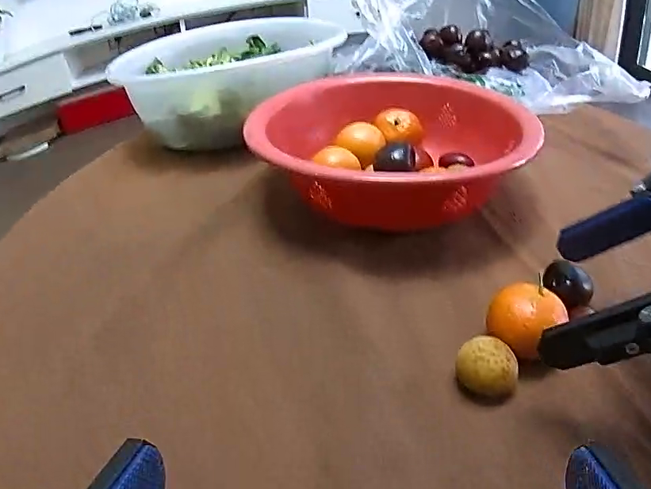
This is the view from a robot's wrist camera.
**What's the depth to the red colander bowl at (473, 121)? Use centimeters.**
about 35.3 cm

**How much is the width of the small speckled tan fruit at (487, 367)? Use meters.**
about 0.026 m

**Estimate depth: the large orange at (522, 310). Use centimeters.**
about 20.6 cm

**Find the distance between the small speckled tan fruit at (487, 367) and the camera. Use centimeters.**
about 19.7 cm

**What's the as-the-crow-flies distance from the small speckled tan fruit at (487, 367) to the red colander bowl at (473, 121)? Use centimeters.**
about 23.2 cm

